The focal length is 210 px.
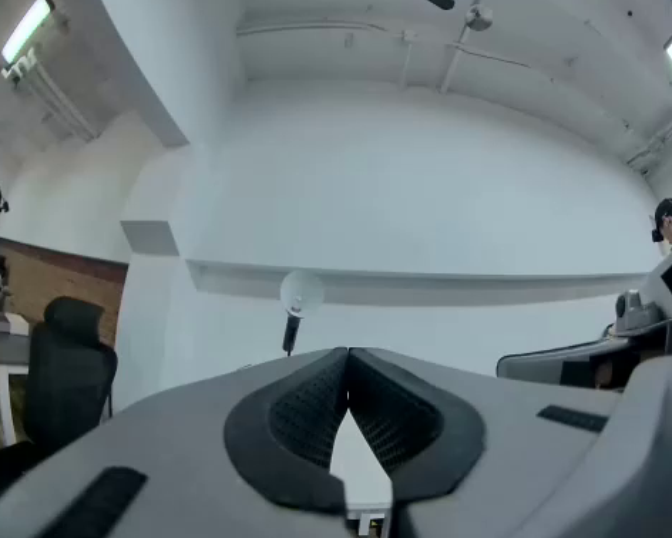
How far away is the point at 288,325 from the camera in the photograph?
74.2 cm

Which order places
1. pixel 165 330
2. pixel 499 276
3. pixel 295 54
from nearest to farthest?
pixel 165 330, pixel 499 276, pixel 295 54

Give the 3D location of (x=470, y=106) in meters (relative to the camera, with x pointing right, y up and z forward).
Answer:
(1.136, 1.350, 1.302)

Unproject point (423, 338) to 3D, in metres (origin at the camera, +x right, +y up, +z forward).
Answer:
(0.447, -0.365, 1.049)

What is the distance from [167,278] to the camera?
3.149 ft

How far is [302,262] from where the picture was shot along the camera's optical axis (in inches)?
39.10

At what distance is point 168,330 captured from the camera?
0.905 m

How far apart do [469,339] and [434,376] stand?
1.224 meters

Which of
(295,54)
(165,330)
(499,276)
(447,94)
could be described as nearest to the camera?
(165,330)

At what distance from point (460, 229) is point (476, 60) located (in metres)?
1.466

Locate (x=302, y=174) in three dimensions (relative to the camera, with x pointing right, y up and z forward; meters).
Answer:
(-0.191, 0.525, 1.116)

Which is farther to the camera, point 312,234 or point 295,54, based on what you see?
point 295,54

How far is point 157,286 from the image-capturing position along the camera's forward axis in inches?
37.34

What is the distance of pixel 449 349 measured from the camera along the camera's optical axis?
1029 millimetres

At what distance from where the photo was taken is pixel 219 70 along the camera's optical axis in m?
1.014

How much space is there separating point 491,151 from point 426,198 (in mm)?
766

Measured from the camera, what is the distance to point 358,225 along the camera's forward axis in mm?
1035

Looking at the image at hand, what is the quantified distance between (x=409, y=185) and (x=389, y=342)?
0.846m

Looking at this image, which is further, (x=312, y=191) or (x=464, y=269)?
(x=312, y=191)

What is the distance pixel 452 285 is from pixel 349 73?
177.2 cm

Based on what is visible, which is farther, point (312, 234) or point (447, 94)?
point (447, 94)

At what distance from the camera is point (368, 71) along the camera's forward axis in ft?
4.200

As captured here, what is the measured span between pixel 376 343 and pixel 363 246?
1.604ft
